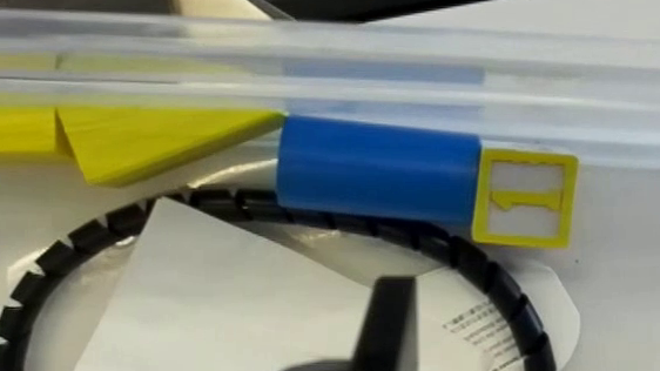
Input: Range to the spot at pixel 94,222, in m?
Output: About 0.297 m.
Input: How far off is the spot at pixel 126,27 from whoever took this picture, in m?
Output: 0.186 m.
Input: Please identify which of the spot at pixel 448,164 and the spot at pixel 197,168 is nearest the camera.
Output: The spot at pixel 448,164 is nearer.
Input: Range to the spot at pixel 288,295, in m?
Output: Somewhere near 0.295 m.
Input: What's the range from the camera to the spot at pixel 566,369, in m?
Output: The depth is 0.291 m.
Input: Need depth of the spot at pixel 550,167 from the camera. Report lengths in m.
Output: The camera is 0.254 m from the spot at pixel 550,167.
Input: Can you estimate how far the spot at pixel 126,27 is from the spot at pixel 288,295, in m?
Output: That's roughly 0.131 m.
